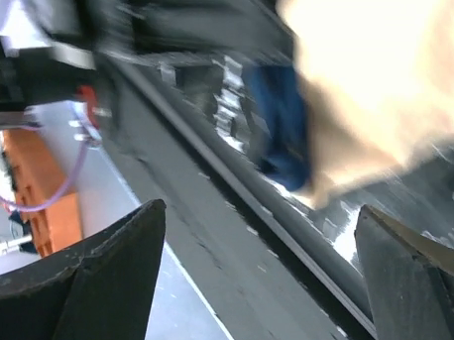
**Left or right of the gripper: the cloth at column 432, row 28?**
Right.

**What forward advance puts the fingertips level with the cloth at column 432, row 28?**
Around 0.036 metres.

